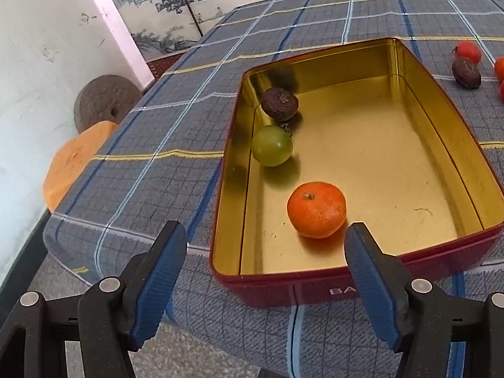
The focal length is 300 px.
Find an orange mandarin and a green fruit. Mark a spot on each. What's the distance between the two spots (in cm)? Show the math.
Orange mandarin: at (316, 210), depth ≈ 18.4 cm
Green fruit: at (271, 146), depth ≈ 24.6 cm
Gap across the image ≈ 4.9 cm
Depth gap = 24.6 − 18.4 = 6.2 cm
Distance = √(gap across the image² + depth gap²) = √(4.9² + 6.2²) = 7.9 cm
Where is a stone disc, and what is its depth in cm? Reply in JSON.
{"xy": [105, 108], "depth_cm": 147.0}
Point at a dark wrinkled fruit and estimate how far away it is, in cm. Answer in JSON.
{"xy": [280, 104], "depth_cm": 29.5}
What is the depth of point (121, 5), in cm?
143.3
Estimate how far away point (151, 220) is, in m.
0.264
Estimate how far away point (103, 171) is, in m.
0.360
